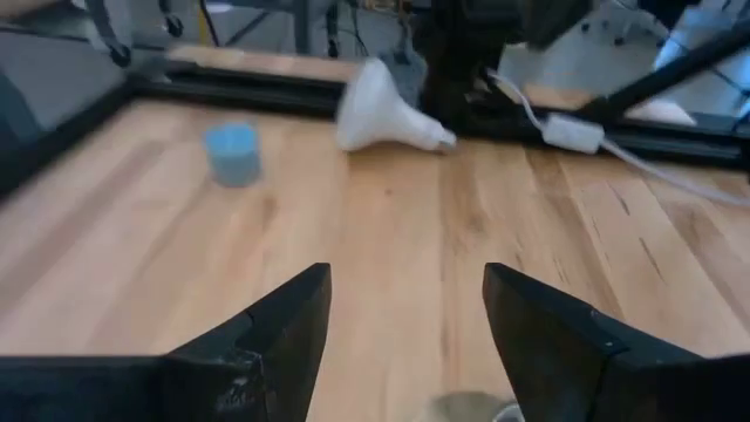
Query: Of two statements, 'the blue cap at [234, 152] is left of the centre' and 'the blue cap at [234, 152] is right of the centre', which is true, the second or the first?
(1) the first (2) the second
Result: 1
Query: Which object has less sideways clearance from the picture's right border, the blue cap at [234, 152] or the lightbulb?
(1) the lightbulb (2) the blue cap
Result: 1
